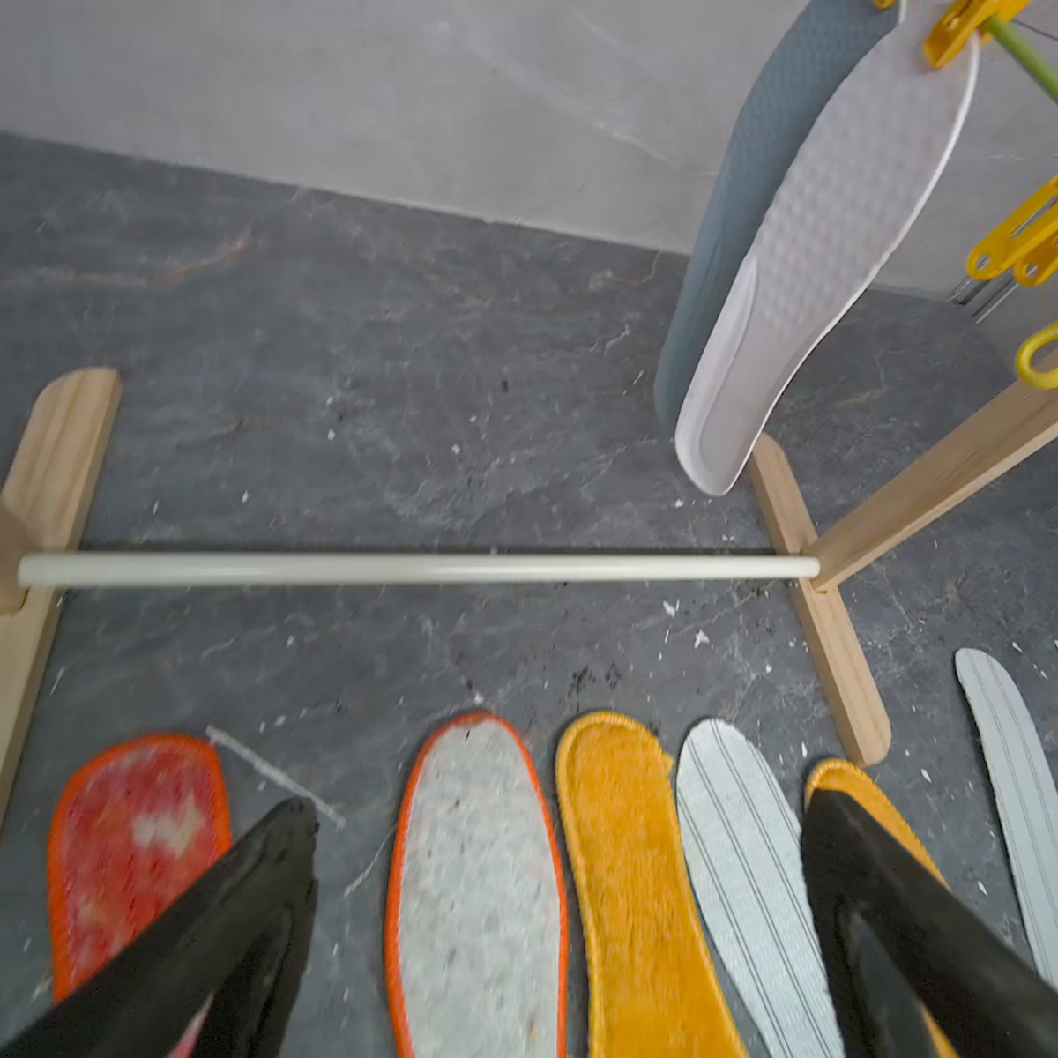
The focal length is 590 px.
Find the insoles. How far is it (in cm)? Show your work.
Pixel: (480, 878)
Endpoints: (389, 885), (562, 885)
Size in the image = 562 - 389 = 173 px
Physical size ~ 7.3 cm
Distance from the camera = focal length * physical size / size in the image = 590 * 7.3 / 173 = 24.9 cm
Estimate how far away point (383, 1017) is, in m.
0.225
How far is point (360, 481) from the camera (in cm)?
33.8
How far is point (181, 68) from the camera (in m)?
0.394
